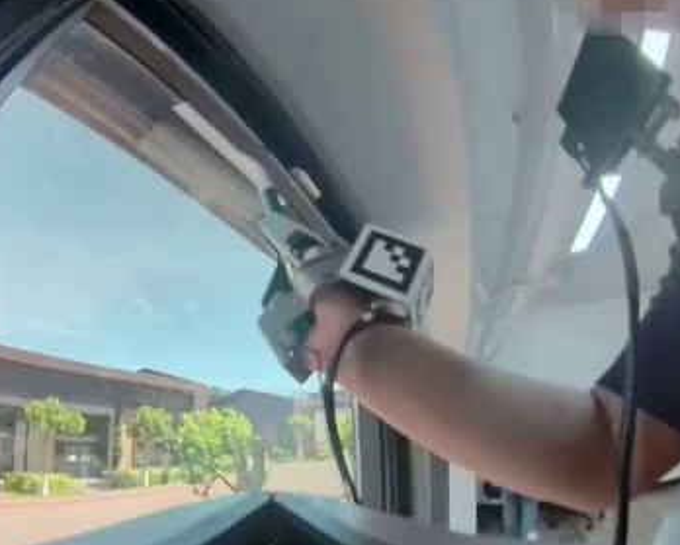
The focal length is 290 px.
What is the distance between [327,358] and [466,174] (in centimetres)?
62.7

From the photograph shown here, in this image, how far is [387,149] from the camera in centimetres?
63.1

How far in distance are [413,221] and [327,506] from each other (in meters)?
0.82

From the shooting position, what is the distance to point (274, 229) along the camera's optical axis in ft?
1.04

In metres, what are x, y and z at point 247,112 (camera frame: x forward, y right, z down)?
(0.370, -0.108, -0.212)

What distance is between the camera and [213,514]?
0.06m

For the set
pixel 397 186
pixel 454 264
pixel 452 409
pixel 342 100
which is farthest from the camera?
pixel 454 264

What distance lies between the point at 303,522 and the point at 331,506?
0.51 inches

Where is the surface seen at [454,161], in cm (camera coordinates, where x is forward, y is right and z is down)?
(66.8, 24.9, -24.5)

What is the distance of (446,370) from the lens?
0.21 meters

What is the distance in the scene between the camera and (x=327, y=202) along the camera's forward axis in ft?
1.79

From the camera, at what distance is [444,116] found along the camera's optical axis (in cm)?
57.0

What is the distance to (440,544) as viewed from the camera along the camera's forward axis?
5.9 centimetres

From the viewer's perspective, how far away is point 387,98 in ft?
1.75

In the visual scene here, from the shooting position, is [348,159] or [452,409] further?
[348,159]

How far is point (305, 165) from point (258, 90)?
0.13m

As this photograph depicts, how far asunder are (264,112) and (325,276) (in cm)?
26.3

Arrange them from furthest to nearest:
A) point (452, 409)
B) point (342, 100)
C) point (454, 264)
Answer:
point (454, 264) → point (342, 100) → point (452, 409)

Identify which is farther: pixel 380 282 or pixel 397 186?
pixel 397 186

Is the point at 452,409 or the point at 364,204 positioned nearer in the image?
the point at 452,409

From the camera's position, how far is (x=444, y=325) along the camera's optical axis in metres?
1.60

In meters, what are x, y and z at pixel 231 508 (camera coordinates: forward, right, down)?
(0.069, -0.031, 0.074)

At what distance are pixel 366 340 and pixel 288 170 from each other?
32.3 centimetres
